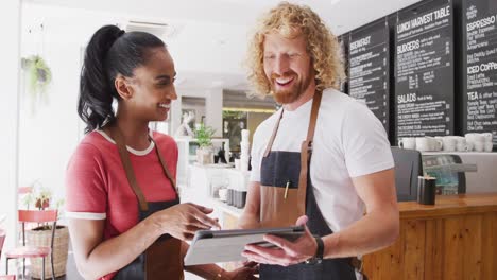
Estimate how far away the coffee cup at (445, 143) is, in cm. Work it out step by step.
Endpoints: (437, 143), (456, 143)
Real size ≈ 15.2 cm
Apparent size = 456 − 437 = 19 px
Focal length ≈ 400 px
Depth = focal length × real size / apparent size = 400 × 15.2 / 19 = 320.0 cm
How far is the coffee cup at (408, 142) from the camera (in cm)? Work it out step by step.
Endpoints: (398, 143), (416, 143)
Real size ≈ 14.4 cm
Apparent size = 416 − 398 = 18 px
Depth = focal length × real size / apparent size = 400 × 14.4 / 18 = 320.0 cm
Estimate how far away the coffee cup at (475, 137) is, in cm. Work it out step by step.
Endpoints: (464, 137), (483, 136)
Real size ≈ 14.7 cm
Apparent size = √((483 − 464)² + (137 − 136)²) = 19 px
Depth = focal length × real size / apparent size = 400 × 14.7 / 19 = 309.5 cm
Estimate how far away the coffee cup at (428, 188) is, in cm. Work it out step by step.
Endpoints: (427, 175), (426, 205)
Real size ≈ 16.2 cm
Apparent size = √((427 − 426)² + (205 − 175)²) = 30 px
Depth = focal length × real size / apparent size = 400 × 16.2 / 30 = 216.0 cm
